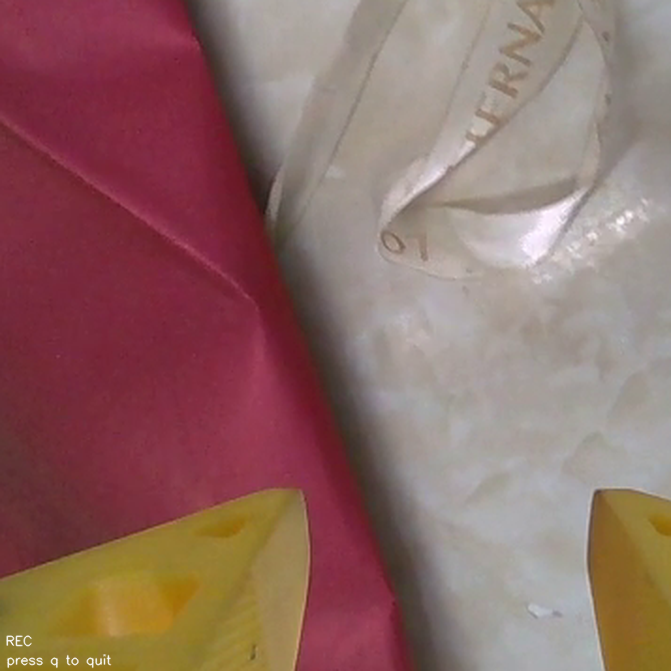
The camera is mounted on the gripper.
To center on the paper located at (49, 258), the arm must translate left.
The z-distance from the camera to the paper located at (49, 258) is 24.9 centimetres.
